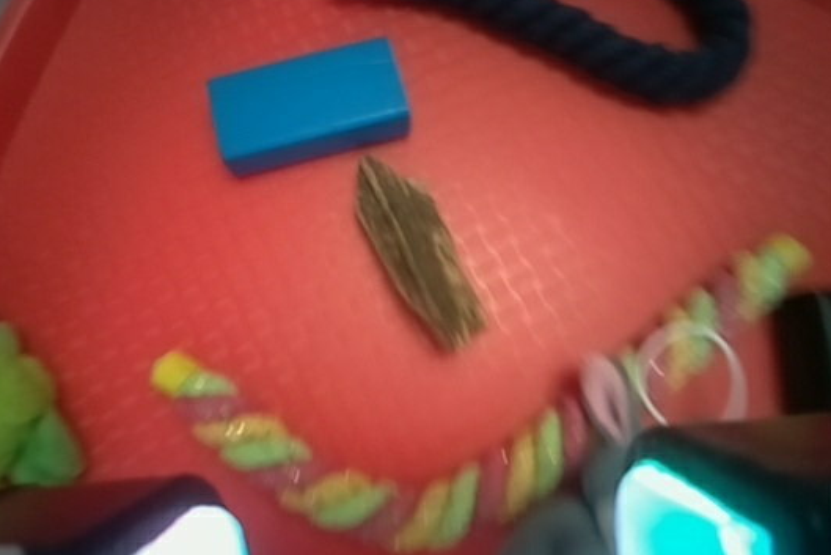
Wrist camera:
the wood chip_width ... 0.9 inches.
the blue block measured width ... 1.2 inches.
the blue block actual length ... 2.4 inches.
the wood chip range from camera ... 6.3 inches.
